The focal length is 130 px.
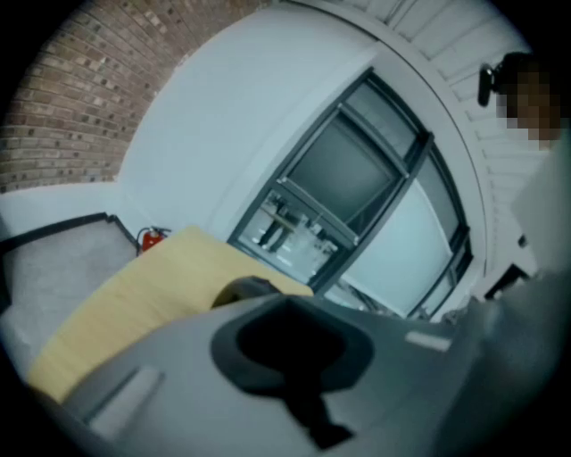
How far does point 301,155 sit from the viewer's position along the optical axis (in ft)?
2.97

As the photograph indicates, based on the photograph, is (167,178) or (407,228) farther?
(407,228)

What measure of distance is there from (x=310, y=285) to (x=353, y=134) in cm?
147.3

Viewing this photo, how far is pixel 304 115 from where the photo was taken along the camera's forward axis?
0.60m

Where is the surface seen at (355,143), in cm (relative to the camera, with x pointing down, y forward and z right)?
(-77.9, 102.8, 62.3)

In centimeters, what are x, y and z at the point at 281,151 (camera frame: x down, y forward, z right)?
(-42.8, 68.4, -3.1)

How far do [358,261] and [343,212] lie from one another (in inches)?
19.28

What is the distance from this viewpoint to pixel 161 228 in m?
0.64

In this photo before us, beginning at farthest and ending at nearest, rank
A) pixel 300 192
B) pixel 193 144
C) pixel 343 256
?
pixel 343 256, pixel 300 192, pixel 193 144

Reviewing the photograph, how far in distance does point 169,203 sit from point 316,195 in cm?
116.7

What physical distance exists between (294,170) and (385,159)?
0.85 meters

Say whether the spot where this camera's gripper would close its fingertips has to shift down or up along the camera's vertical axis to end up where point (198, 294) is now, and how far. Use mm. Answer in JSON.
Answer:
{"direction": "down", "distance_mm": 99}

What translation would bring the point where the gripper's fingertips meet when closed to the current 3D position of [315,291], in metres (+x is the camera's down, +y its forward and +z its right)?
(0.536, 1.067, 0.256)

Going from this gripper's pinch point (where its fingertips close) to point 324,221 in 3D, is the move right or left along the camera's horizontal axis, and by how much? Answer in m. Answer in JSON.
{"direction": "right", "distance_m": 0.282}

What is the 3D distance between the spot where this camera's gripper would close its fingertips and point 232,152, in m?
0.76

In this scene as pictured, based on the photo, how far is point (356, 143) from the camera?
1.01 metres

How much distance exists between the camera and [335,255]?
1241mm

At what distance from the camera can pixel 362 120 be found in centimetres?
82.8

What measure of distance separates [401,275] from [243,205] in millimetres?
1766

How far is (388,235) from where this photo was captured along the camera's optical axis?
110.8cm

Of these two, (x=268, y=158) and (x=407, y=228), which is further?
(x=407, y=228)

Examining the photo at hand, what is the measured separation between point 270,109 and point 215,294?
87.0 cm

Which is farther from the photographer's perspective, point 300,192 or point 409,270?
point 409,270

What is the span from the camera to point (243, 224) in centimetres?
100.8

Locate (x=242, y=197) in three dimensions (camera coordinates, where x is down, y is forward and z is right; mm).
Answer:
(-166, 693, -241)

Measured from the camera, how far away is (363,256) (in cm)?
115.0

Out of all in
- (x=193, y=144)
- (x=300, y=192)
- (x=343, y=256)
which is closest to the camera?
(x=193, y=144)
